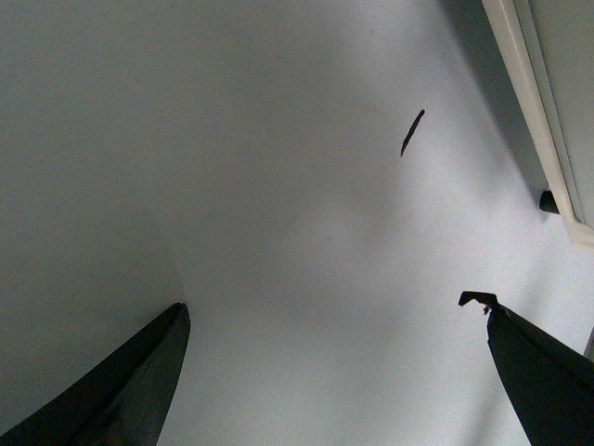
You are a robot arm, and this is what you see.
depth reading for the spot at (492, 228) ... 24 centimeters
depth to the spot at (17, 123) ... 7 centimeters
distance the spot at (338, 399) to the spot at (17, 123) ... 15 centimeters
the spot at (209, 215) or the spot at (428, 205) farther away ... the spot at (428, 205)
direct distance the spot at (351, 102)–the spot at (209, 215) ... 6 centimeters
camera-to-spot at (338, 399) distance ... 16 centimeters
